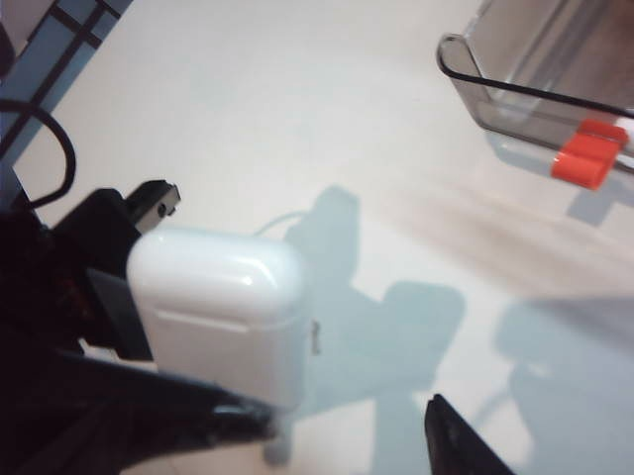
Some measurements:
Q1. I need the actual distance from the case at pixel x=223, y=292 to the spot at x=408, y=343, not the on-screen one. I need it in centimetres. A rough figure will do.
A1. Roughly 16 centimeters

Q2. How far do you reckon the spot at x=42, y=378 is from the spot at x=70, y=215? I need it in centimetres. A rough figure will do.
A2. Roughly 6 centimeters

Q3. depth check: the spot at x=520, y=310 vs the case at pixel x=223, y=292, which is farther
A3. The spot at x=520, y=310

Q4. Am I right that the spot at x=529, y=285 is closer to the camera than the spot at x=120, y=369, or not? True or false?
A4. False

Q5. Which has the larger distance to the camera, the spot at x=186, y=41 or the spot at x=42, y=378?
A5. The spot at x=186, y=41

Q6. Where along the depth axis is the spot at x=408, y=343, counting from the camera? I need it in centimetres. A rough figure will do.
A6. Roughly 24 centimeters

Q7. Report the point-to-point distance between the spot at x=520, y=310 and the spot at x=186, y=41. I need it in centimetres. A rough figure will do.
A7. Roughly 47 centimeters

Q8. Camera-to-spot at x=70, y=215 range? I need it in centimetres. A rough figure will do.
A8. Roughly 14 centimeters

